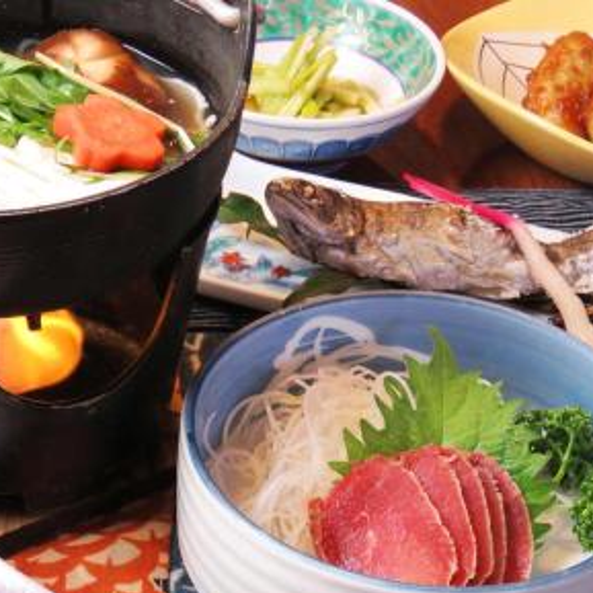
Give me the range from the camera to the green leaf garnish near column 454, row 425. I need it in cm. 53.9 cm
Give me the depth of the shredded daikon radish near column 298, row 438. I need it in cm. 56.1 cm
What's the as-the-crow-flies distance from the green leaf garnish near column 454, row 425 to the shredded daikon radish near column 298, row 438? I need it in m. 0.051 m
